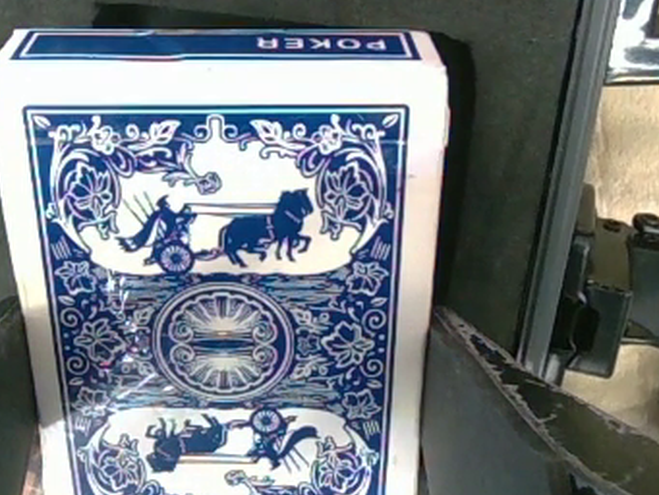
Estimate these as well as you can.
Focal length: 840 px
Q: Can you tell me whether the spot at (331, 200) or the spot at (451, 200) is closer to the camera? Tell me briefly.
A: The spot at (331, 200) is closer to the camera.
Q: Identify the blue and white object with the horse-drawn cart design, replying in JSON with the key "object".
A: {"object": "deck of playing cards"}
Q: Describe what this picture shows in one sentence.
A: A blue and white box of poker cards, decorated with horses pulling carts, sits between dark gripper fingers against a dark surface.
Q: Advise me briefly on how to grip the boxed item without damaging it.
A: Squeeze its sides gently
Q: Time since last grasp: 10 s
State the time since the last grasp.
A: 10 s
